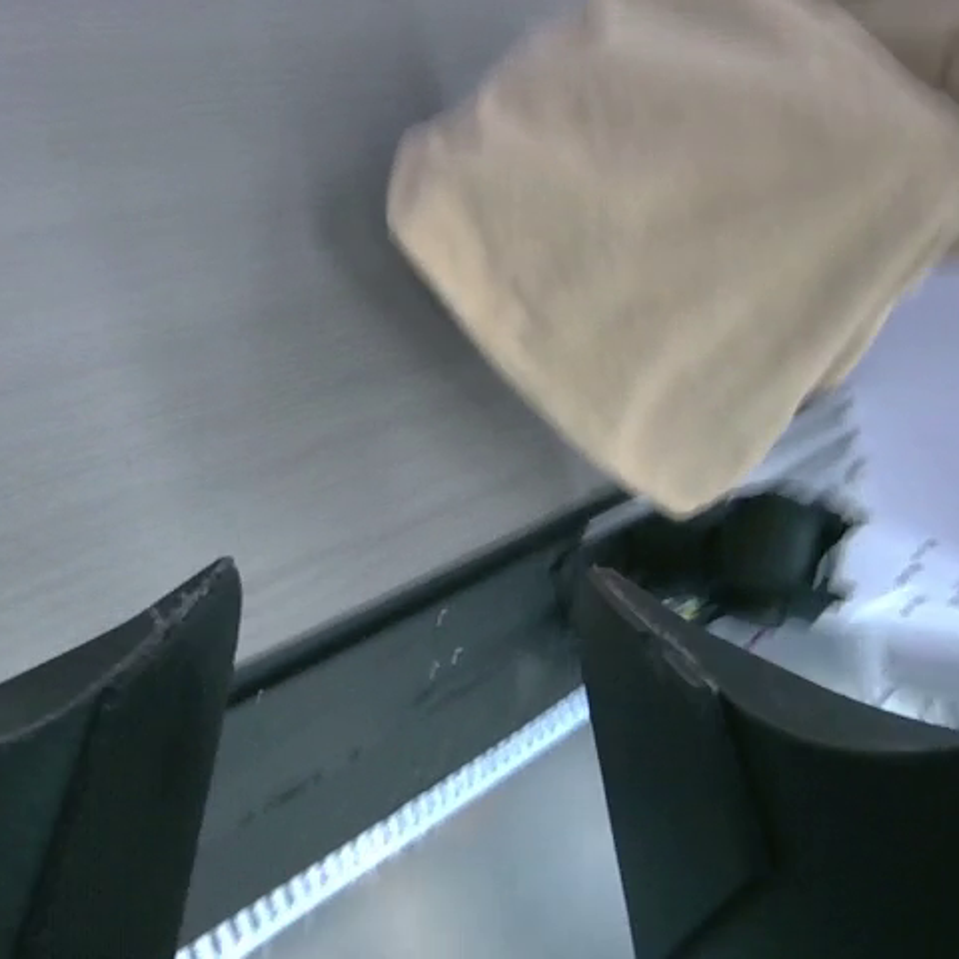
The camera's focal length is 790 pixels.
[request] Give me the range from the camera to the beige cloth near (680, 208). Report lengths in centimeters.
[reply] 35.3 cm
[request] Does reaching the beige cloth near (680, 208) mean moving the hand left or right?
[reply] right
